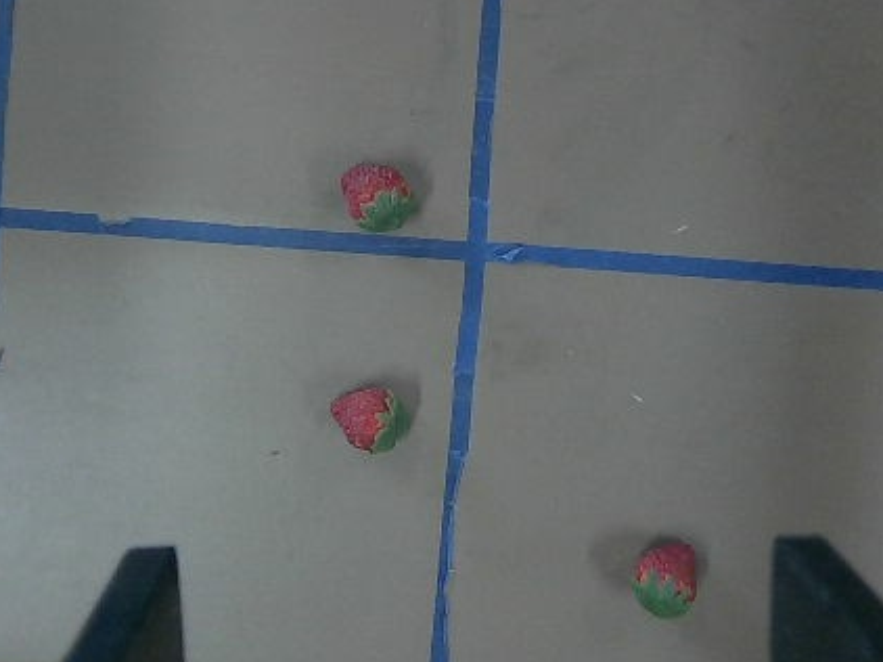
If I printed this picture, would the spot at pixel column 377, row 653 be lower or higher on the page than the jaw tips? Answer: Lower.
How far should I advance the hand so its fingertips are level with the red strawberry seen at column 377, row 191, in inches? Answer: Approx. 11.9 inches.
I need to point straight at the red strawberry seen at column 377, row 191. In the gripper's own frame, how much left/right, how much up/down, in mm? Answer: Left: 24 millimetres and up: 37 millimetres.
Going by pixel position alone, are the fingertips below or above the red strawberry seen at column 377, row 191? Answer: Below.
